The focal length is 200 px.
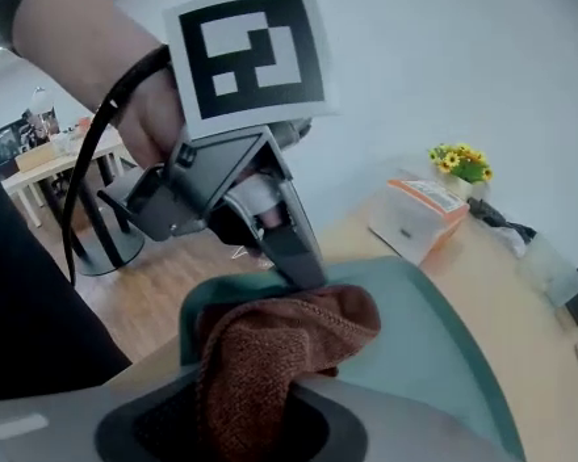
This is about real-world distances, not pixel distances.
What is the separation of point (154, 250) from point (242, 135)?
1.423 metres

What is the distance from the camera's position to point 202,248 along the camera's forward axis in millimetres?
1264

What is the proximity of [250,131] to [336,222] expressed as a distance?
0.743 feet

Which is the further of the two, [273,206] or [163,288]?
[163,288]

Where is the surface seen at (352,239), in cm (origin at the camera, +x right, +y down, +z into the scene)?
(8.3, 1.0, 26.2)

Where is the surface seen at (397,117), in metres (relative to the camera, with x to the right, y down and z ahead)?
(0.399, -0.410, 0.674)

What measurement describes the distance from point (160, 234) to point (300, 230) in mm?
96

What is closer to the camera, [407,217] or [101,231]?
[407,217]

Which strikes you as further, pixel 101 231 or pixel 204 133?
pixel 101 231

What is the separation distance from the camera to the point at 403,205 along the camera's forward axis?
9.39 inches

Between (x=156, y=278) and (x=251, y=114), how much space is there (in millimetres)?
1236

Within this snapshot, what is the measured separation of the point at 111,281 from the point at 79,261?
402 mm

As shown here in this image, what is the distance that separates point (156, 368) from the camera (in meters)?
0.090

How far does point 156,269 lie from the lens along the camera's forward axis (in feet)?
3.413

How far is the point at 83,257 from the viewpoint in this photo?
94.3cm

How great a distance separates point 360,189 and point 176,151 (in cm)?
87.7

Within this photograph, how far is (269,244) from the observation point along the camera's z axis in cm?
12.4

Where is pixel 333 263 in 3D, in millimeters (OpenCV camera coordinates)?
(48, 34, 216)

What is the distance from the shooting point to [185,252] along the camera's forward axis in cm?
120.7

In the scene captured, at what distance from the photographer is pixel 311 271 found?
14.4 centimetres

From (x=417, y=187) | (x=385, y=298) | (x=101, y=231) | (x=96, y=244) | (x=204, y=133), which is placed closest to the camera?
(x=204, y=133)

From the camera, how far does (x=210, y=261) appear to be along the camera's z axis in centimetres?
118.1

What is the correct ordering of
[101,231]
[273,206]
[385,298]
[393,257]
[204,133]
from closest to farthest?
[204,133]
[273,206]
[385,298]
[393,257]
[101,231]
